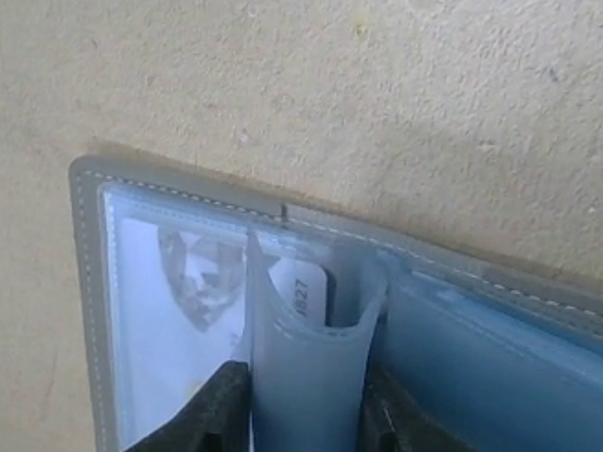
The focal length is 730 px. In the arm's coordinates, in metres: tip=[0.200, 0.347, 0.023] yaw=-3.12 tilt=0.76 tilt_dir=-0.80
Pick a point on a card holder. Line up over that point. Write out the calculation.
Card holder: at (600, 399)
Spot straight below the gripper: (302, 376)
Offset right in the picture ≈ 0.058 m
Offset up in the picture ≈ 0.015 m (measured parallel to the ground, though from here the point appears below the landing spot)
Picture right, in the arm's axes = (cos(yaw), sin(yaw)) = (cos(-3.12), sin(-3.12)) = (-1.000, -0.022)
Picture up, in the arm's axes = (-sin(yaw), cos(yaw)) = (0.022, -1.000)
Move = offset right × picture right + offset up × picture up = 0.058 × (-1.000, -0.022) + 0.015 × (0.022, -1.000) = (-0.058, -0.016) m
Goal = tip + move = (0.200, 0.347) + (-0.058, -0.016) = (0.142, 0.331) m
Length of the move = √((-0.058)² + (-0.016)²) = 0.060 m
Lined up to begin with (within 0.02 m)? 0.060 ≥ 0.02, so no
